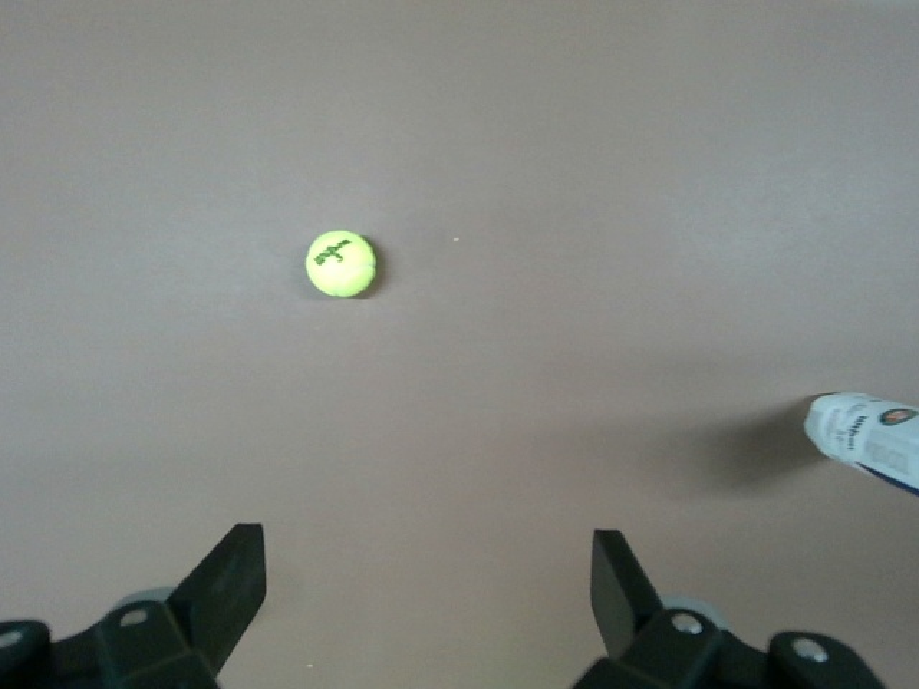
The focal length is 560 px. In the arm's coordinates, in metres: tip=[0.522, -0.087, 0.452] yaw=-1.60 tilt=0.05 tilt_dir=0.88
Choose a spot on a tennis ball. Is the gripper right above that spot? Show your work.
Tennis ball: at (339, 257)
Where the gripper would land: (471, 382)
Error right in the image ~ -0.127 m
Error up in the image ~ 0.135 m
Image right, in the arm's axes = (cos(yaw), sin(yaw)) = (cos(-1.60), sin(-1.60)) = (-0.029, -1.000)
Image up, in the arm's axes = (-sin(yaw), cos(yaw)) = (1.000, -0.029)
Move = error right * image right + error up * image up = -0.127 * (-0.029, -1.000) + 0.135 * (1.000, -0.029) = (0.139, 0.123) m
New position = tip + move = (0.522, -0.087) + (0.139, 0.123) = (0.661, 0.036) m
Distance to move = sqrt(0.139**2 + 0.123**2) = 0.186 m
Lined up (within 0.02 m)? 0.186 >= 0.02, so no
